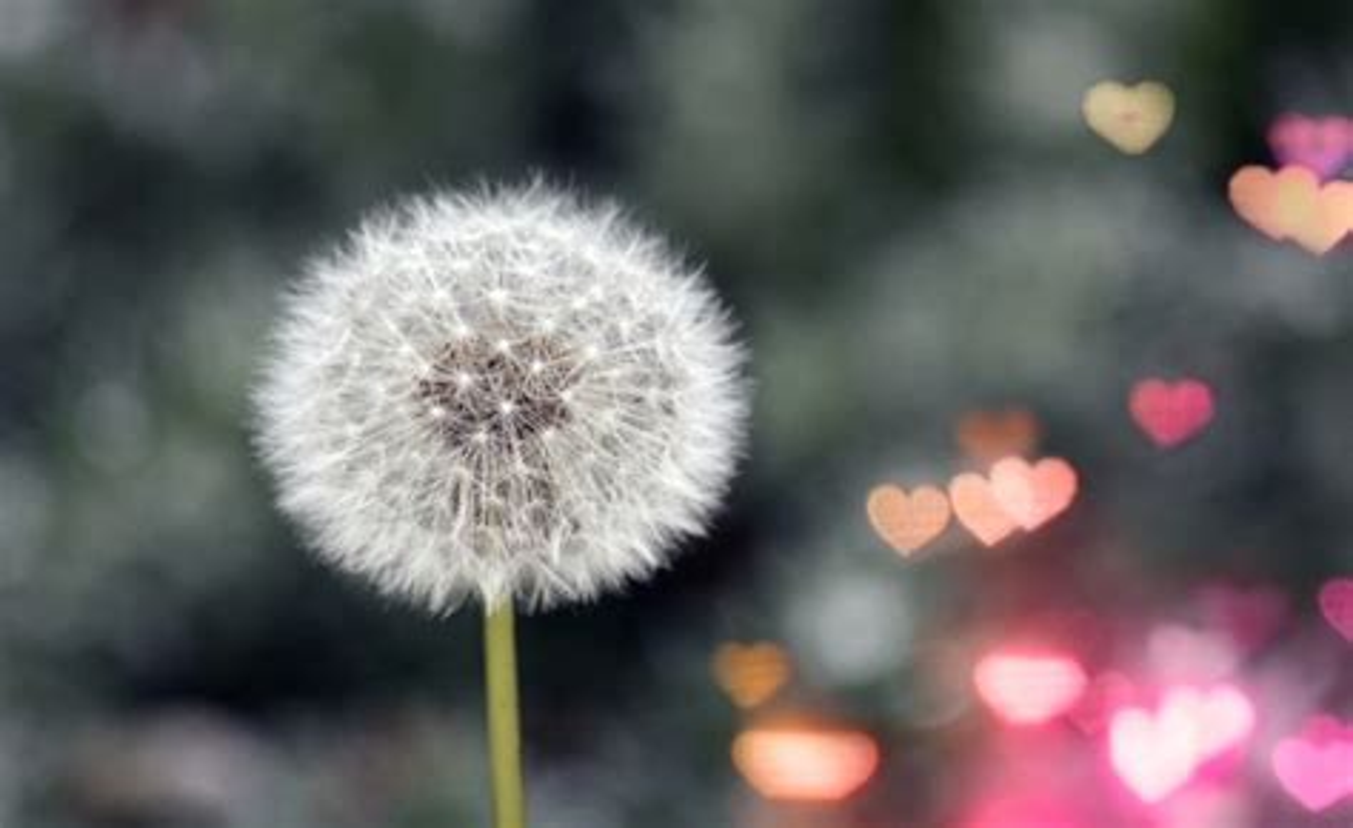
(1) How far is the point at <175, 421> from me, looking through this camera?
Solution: The estimated depth of the point at <175, 421> from the camera is 0.444 m.
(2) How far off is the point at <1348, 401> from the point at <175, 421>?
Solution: The vector from the point at <175, 421> to the point at <1348, 401> has a length of 0.152 m.
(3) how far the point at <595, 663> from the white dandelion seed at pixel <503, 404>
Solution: A string stretched from the point at <595, 663> to the white dandelion seed at pixel <503, 404> would measure 0.120 m.
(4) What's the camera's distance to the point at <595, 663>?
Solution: The camera sees the point at <595, 663> at a depth of 0.457 m.
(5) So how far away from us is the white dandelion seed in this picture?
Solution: The picture puts the white dandelion seed at a depth of 0.342 m.
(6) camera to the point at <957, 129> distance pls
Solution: Seen from the camera, the point at <957, 129> lies at a depth of 0.441 m.
